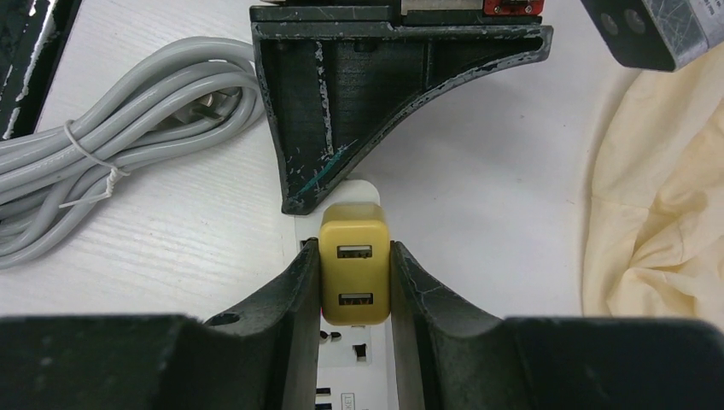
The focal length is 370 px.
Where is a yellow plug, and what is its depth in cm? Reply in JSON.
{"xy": [353, 232], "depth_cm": 13.0}
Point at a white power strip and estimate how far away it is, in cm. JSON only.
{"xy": [358, 377], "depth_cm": 18.9}
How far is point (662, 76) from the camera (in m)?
0.240
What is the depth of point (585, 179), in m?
0.261
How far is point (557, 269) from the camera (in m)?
0.259
